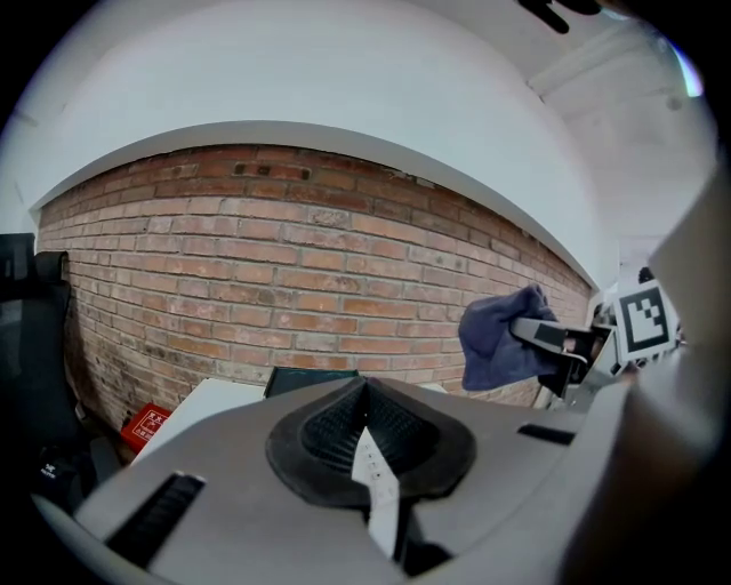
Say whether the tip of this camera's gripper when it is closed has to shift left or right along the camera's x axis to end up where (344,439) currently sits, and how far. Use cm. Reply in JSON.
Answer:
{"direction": "left", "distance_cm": 2.0}

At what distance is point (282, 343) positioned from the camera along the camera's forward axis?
0.449 m

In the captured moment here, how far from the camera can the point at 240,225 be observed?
0.390m

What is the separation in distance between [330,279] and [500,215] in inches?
29.67

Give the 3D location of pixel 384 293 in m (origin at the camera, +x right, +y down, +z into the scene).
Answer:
(0.054, 0.001, 0.505)

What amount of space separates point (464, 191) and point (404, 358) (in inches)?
22.93

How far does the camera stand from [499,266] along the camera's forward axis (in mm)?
622

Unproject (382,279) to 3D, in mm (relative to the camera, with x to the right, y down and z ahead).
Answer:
(47, -39, 499)

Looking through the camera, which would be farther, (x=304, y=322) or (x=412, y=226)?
(x=412, y=226)

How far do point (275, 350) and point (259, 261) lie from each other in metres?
0.252

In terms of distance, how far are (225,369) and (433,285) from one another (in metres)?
0.708

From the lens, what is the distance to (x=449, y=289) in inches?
22.12

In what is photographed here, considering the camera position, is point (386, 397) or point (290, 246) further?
point (290, 246)

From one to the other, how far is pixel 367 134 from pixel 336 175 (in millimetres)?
157

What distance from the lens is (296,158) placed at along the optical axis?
15.77 inches

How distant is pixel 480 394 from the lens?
688mm

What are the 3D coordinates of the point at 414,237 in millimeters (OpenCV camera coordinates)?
(148, -172, 509)

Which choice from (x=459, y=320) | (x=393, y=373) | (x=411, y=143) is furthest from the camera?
(x=459, y=320)

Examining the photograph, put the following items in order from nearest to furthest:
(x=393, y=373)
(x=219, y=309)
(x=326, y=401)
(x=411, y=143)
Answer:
(x=326, y=401) → (x=411, y=143) → (x=219, y=309) → (x=393, y=373)

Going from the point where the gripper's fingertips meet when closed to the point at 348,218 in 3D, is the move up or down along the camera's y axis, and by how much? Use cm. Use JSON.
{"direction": "up", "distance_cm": 25.9}

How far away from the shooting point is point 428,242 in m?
0.524

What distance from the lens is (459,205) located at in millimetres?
540

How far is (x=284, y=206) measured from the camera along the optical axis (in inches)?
16.27

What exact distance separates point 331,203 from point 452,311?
20.80 inches

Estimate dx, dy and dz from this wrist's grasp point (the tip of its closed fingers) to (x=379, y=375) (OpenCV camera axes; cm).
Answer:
(3.7, 21.8, 42.2)

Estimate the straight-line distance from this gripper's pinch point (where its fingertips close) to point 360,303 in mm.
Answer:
382

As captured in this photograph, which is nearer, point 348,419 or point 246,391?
point 348,419
